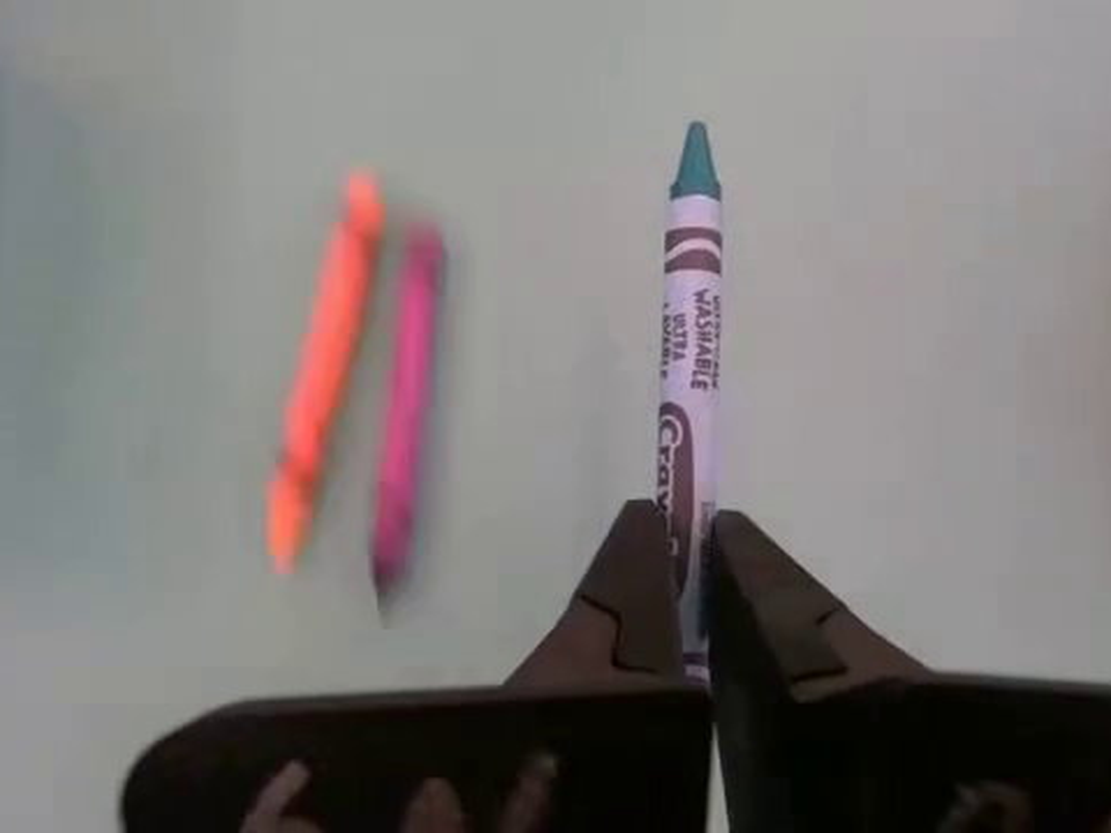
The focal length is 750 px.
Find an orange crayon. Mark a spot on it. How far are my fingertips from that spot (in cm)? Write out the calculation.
Where the fingertips would meet: at (693, 553), depth ≈ 10.9 cm
Orange crayon: at (339, 315), depth ≈ 18.0 cm
Ahead = object depth - fingertip depth = 18.0 - 10.9 = 7.1 cm
Right of the fingertips ≈ -7.8 cm
Down from the fingertips ≈ -4.5 cm
Total distance = √(ahead² + right² + down²) = √(7.1² + (-7.8)² + (-4.5)²) = 11.5 cm
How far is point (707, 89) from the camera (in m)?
0.194
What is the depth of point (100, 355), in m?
0.183
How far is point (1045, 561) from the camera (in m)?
0.178
